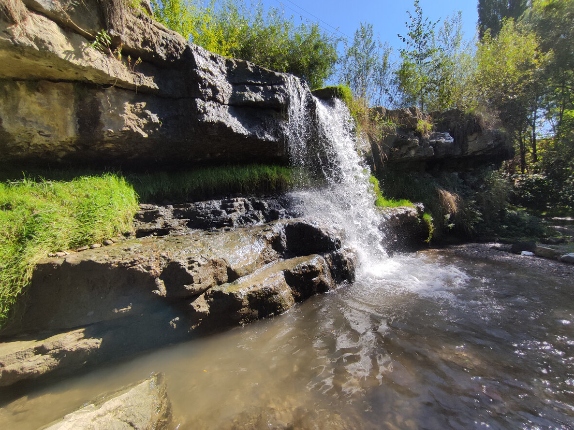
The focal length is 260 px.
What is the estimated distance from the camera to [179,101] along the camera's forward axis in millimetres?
4489

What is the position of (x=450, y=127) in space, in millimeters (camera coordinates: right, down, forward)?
(5541, -2963, 8781)

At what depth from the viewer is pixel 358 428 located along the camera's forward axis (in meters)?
1.62

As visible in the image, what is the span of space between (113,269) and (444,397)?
2863 mm

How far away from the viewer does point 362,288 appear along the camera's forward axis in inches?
146

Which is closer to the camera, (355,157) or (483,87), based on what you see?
(355,157)

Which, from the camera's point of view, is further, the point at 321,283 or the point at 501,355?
the point at 321,283

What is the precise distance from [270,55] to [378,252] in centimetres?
734

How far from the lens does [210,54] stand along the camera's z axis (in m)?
4.70

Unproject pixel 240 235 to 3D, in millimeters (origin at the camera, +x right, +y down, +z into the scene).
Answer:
(-610, 268, 3408)

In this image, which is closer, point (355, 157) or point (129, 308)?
point (129, 308)

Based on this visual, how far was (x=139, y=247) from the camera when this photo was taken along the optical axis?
2.69m

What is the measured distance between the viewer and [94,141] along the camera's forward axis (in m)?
3.92

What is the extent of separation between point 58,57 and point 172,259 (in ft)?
9.68

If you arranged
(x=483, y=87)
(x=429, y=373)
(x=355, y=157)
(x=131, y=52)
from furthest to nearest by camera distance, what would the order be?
(x=483, y=87)
(x=355, y=157)
(x=131, y=52)
(x=429, y=373)

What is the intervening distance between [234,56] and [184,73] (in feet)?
15.4

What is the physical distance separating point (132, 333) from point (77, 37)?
376 centimetres

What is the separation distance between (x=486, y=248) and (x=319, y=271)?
16.9ft

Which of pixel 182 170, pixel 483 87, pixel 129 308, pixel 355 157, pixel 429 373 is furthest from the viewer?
pixel 483 87

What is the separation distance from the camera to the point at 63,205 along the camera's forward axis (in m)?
3.01

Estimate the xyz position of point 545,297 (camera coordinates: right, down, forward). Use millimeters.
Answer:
(3405, 1092, 3413)

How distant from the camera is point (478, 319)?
9.39 feet

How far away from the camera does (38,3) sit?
301cm
